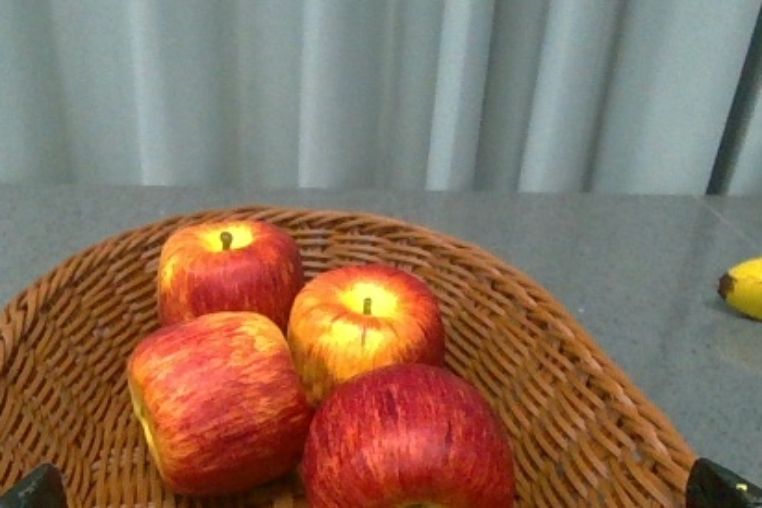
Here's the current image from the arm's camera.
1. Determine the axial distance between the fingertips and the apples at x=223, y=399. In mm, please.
131 millimeters from the fingertips.
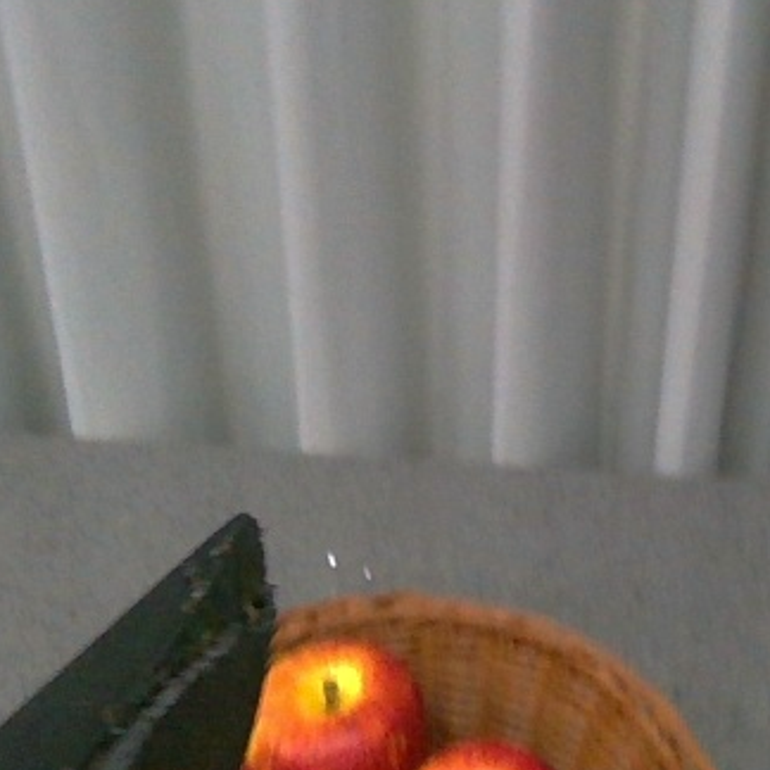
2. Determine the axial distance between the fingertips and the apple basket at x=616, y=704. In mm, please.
165 millimeters from the fingertips.
